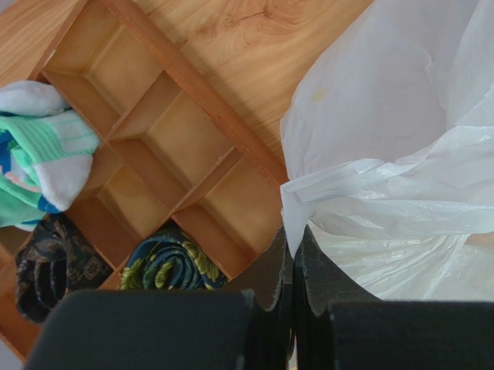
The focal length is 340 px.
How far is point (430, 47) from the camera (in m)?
0.251
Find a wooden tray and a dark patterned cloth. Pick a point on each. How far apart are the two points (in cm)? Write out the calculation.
Wooden tray: pixel (186, 170), depth ≈ 32.1 cm
Dark patterned cloth: pixel (62, 266), depth ≈ 31.4 cm
Gap in the image plane ≈ 14.8 cm
Depth gap = 32.1 - 31.4 = 0.7 cm
Distance = √(gap in the image plane² + depth gap²) = √(14.8² + 0.7²) = 14.8 cm
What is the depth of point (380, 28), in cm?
25.9
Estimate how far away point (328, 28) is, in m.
0.274
